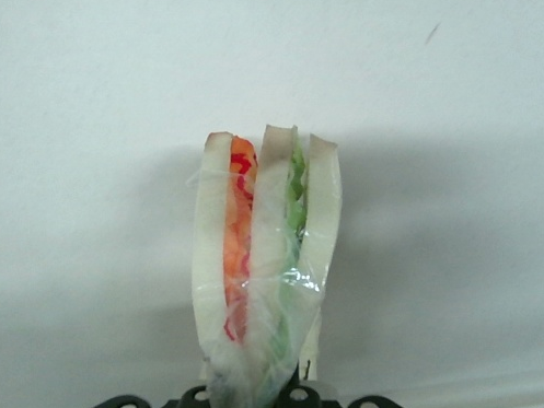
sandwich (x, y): (x=262, y=287)
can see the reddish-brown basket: 0
